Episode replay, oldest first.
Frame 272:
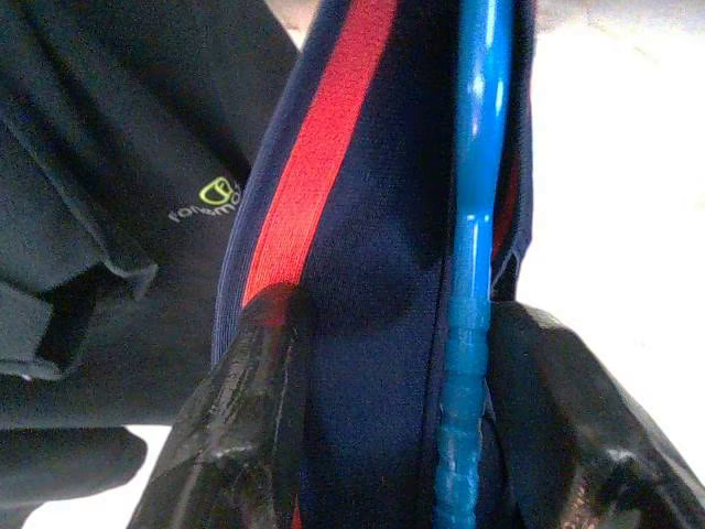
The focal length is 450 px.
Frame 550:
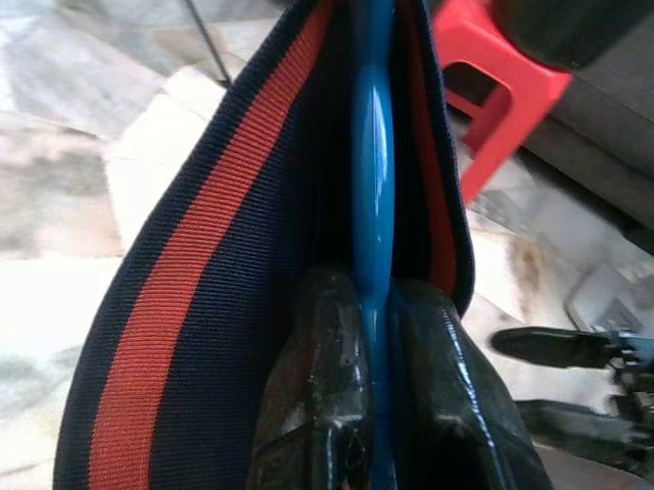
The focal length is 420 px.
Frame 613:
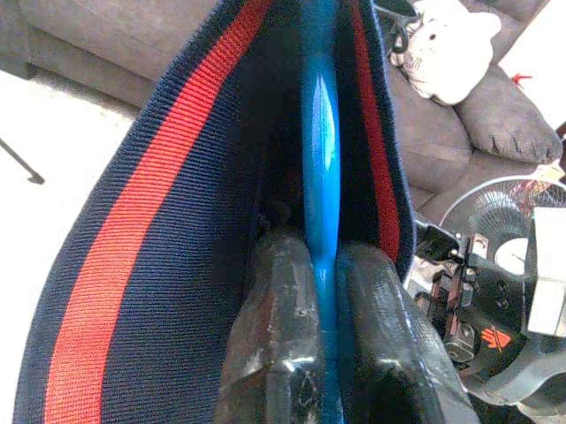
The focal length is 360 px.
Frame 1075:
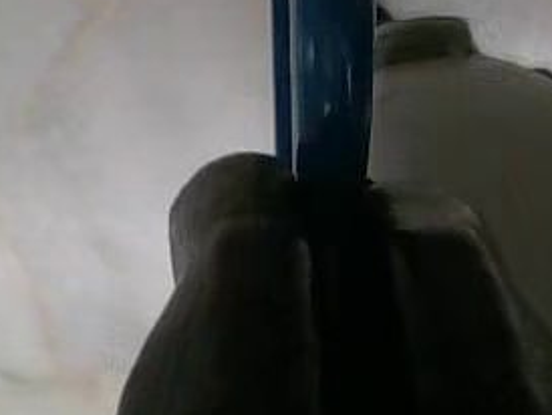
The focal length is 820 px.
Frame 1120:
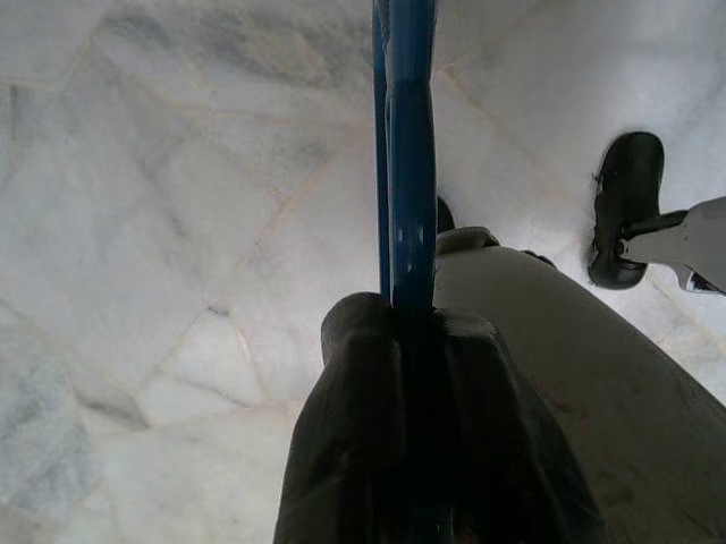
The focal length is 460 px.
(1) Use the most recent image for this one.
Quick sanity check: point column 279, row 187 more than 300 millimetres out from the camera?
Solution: yes
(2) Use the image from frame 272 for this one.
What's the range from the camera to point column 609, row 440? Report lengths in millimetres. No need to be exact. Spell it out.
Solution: fifty-eight millimetres
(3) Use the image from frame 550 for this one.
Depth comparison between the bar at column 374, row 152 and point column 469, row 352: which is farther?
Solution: the bar at column 374, row 152
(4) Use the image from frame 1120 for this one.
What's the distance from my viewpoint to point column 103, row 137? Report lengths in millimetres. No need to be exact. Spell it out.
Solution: six hundred millimetres
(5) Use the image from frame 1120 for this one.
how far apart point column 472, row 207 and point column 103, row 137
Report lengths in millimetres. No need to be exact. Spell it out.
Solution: four hundred eighty-seven millimetres
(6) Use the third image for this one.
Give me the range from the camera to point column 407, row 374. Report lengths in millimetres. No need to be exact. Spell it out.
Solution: fifty-five millimetres
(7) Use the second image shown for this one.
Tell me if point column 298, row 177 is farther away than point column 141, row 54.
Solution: no
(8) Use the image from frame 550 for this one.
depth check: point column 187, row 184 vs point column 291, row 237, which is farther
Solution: point column 291, row 237
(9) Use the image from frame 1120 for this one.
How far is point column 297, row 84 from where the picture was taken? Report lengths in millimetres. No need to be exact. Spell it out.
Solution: five hundred fifty-six millimetres
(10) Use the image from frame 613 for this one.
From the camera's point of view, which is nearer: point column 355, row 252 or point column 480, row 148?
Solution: point column 355, row 252
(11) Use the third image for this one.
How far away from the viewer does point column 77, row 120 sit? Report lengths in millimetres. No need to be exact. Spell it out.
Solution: one thousand eighty-three millimetres
